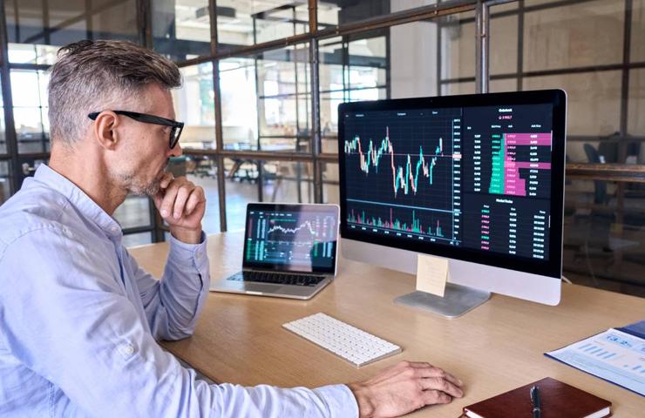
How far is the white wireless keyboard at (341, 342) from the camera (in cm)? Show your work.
Edge pixels: (282, 325), (401, 350)
Real span ≈ 26.4 cm
Span in pixels = √((401 − 282)² + (350 − 325)²) = 122 px
Focal length ≈ 570 px
Distance from the camera = focal length × real span ÷ span in pixels = 570 × 26.4 ÷ 122 = 123.3 cm
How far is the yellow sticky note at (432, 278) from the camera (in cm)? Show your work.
Edge pixels: (432, 255), (432, 294)
Real span ≈ 9.7 cm
Span in pixels = 294 − 255 = 39 px
Distance from the camera = focal length × real span ÷ span in pixels = 570 × 9.7 ÷ 39 = 141.8 cm
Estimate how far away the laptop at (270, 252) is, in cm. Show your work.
Edge pixels: (213, 285), (327, 285)
Real span ≈ 35.0 cm
Span in pixels = 327 − 213 = 114 px
Distance from the camera = focal length × real span ÷ span in pixels = 570 × 35.0 ÷ 114 = 175.0 cm
